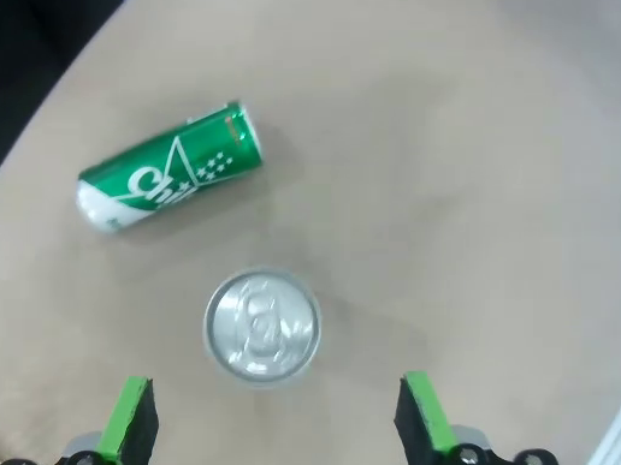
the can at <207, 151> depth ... 28.7 centimetres
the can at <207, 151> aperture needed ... 4.9 centimetres
